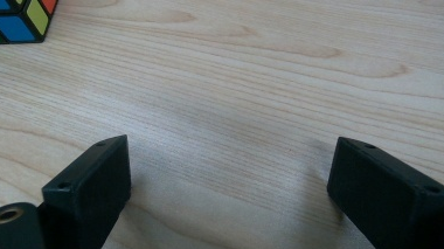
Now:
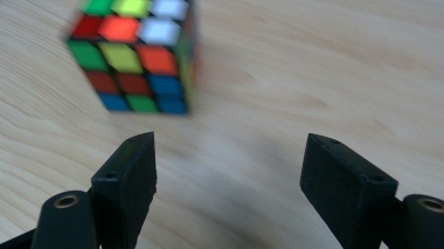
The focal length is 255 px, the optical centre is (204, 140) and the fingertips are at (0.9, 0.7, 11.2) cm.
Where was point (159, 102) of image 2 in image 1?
out of view
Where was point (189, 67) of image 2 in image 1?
out of view
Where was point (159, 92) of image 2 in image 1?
out of view
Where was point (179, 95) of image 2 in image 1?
[11, 9]
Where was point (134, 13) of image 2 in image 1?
out of view
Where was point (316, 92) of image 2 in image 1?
[186, 9]
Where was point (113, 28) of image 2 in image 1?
out of view
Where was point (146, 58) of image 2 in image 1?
out of view
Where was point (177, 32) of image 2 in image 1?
out of view
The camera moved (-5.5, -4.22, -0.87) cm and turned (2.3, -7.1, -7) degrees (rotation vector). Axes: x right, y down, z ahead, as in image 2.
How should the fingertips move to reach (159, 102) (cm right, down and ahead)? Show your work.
Match in image 1: out of view, so can't triangulate
Depth ≈ 15.1 cm
Right of the camera = (x - centre x) × depth / focal length = (159 - 204) × 15.1 / 255 = -2.7 cm
Down from the camera = (y - centre y) × depth / focal length = (102 - 140) × 15.1 / 255 = -2.3 cm
Offset = (right, down, depth) - fingertips = (-2.7, -2.3, 15.1) - (0.9, 0.7, 11.2) = (-3.6, -3.0, 3.9) cm
Between the fingers? no
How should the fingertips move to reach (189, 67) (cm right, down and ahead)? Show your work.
Match in image 1: out of view, so can't triangulate
Depth ≈ 15.3 cm
Right of the camera = (x - centre x) × depth / focal length = (189 - 204) × 15.3 / 255 = -0.9 cm
Down from the camera = (y - centre y) × depth / focal length = (67 - 140) × 15.3 / 255 = -4.4 cm
Offset = (right, down, depth) - fingertips = (-0.9, -4.4, 15.3) - (0.9, 0.7, 11.2) = (-1.8, -5.1, 4.1) cm
Between the fingers? no
